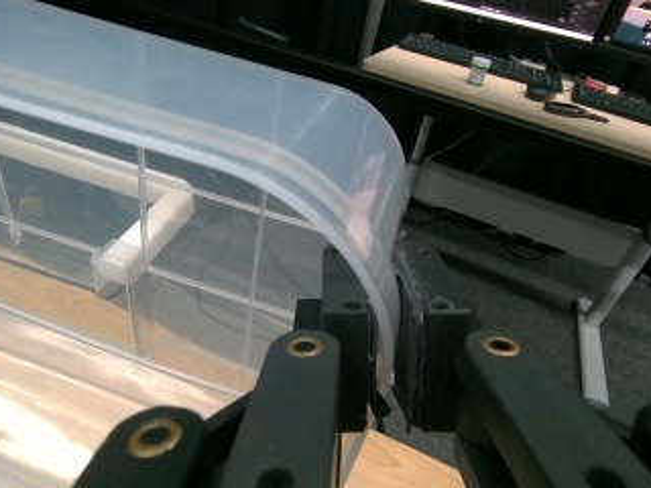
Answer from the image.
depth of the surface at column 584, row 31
Around 115.8 centimetres.
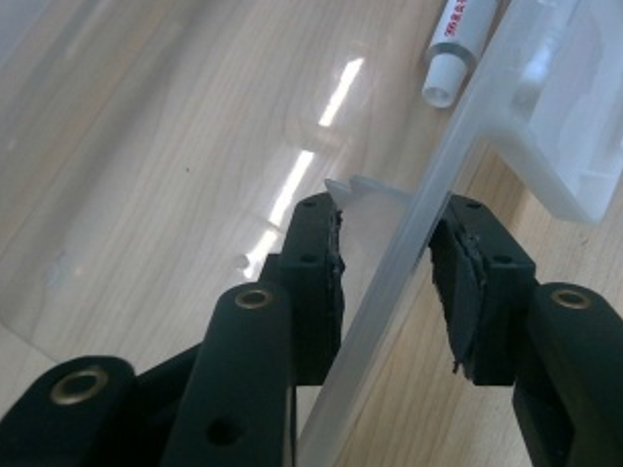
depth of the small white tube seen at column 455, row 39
Around 16.6 centimetres.
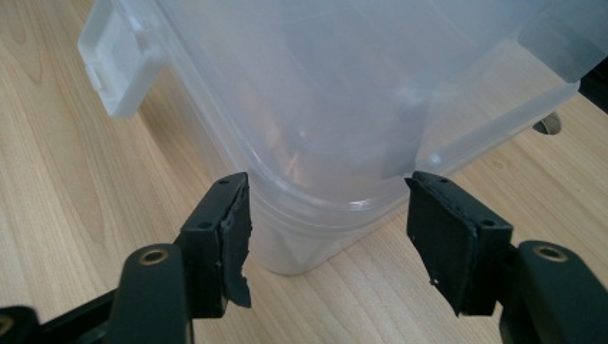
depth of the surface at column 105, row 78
Around 18.0 centimetres.
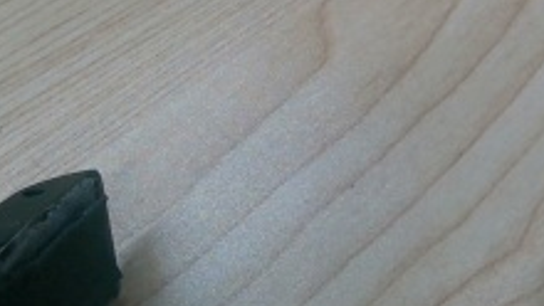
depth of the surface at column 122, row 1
Around 12.8 centimetres.
